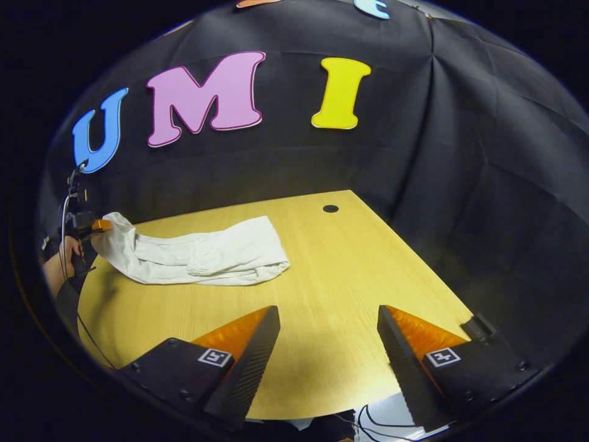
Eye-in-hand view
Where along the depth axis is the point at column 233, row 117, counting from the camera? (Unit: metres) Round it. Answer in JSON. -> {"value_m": 0.47}
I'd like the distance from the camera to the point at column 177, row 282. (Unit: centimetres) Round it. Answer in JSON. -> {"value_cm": 41}
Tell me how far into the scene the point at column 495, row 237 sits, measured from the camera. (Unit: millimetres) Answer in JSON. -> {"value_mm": 427}
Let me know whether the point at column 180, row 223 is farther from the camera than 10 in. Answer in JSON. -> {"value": true}
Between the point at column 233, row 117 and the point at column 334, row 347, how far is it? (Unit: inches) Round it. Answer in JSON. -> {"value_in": 26}
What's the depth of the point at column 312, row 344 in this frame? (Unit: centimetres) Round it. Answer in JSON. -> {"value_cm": 28}
